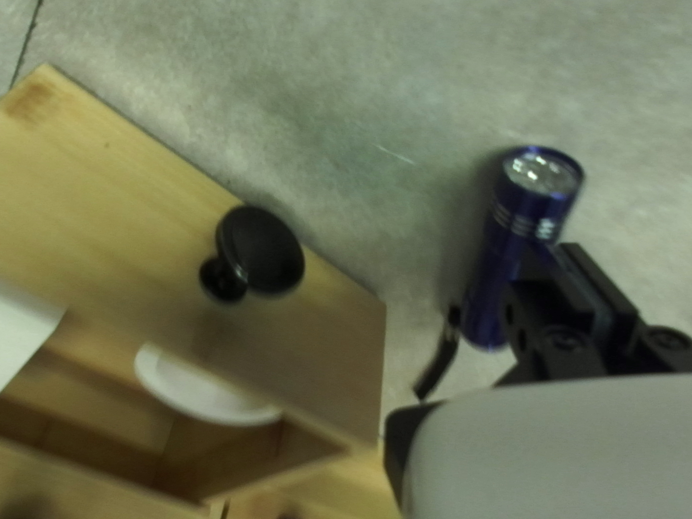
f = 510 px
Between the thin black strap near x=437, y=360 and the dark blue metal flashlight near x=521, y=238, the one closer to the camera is the thin black strap.
